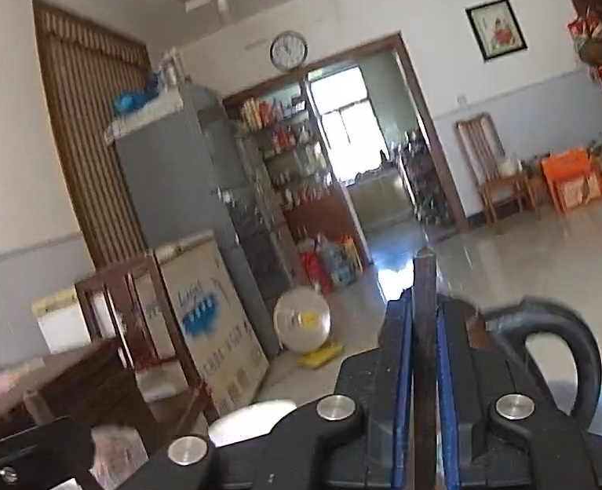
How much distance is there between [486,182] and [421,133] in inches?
34.00

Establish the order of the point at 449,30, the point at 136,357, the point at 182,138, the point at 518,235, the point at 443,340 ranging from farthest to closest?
the point at 449,30
the point at 518,235
the point at 182,138
the point at 136,357
the point at 443,340

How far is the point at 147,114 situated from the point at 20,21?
3.422 ft

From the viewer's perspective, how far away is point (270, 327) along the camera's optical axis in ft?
9.764

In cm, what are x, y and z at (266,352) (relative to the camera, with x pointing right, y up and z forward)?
(-22.6, -65.0, 290.3)

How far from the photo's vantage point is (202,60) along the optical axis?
4.607m

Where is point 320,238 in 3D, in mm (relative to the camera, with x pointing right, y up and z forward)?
(178, 60, 4397)

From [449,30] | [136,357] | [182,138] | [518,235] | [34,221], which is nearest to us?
[136,357]

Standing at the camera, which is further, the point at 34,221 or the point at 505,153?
the point at 505,153

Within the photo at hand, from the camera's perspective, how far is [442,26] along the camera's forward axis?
13.730 feet

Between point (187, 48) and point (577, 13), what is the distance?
4.066 m

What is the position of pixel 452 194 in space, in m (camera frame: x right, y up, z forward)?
(1.442, 0.477, 4.436)

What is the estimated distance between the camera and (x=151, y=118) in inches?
114.75

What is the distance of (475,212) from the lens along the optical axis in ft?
14.469

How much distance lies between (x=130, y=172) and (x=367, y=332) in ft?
5.926

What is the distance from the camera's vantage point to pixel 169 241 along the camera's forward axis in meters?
3.019

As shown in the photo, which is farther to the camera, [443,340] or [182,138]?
[182,138]

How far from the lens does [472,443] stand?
7.3cm

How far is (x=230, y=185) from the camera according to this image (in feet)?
10.357

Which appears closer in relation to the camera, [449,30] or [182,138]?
[182,138]

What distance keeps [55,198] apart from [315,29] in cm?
311.5

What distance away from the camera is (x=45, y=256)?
7.085 ft

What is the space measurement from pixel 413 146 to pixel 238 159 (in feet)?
6.571
